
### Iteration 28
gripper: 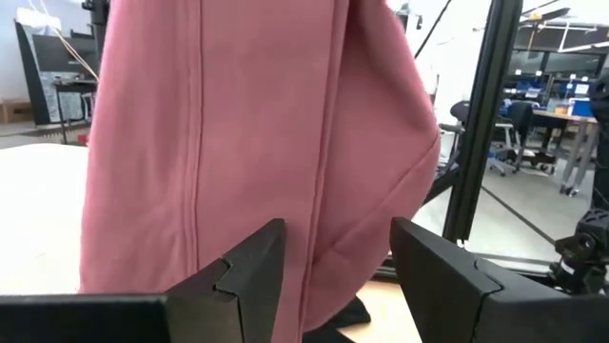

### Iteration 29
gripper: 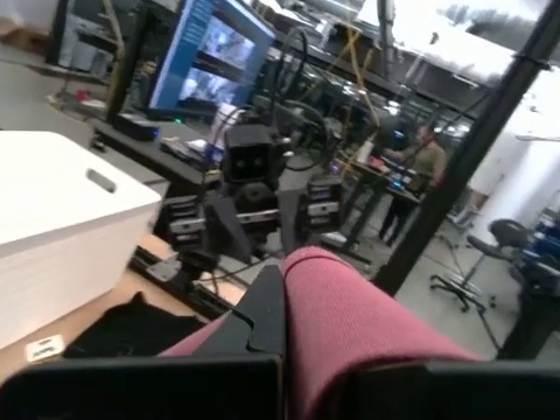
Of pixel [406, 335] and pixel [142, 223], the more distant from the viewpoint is pixel [142, 223].
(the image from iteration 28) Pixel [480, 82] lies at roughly 0.477 metres from the camera.
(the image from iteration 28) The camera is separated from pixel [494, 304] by 0.055 metres.
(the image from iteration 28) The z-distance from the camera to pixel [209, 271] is 0.067 metres.
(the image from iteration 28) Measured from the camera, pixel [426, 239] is 0.085 metres away.
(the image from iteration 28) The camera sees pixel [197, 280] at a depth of 0.063 metres.
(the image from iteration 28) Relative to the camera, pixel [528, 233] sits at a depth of 2.819 metres.
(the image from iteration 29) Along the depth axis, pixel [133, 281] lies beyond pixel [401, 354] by 0.748 metres.
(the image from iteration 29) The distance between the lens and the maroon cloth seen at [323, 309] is 0.078 metres.
